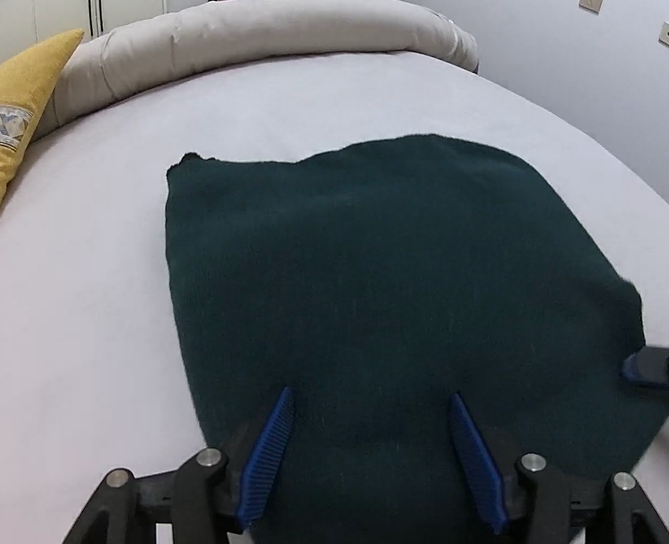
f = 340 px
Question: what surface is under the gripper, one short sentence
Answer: It's a white sheet-covered surface that looks like a bed.

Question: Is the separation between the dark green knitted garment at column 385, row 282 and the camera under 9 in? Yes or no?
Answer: Yes.

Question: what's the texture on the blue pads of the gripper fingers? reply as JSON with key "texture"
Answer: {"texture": "ridged"}

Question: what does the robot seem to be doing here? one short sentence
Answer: It seems to be handling or folding a piece of dark cloth.

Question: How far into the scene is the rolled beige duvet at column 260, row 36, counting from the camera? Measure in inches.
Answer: 17.4

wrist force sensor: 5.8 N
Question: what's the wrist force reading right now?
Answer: 5.8 N

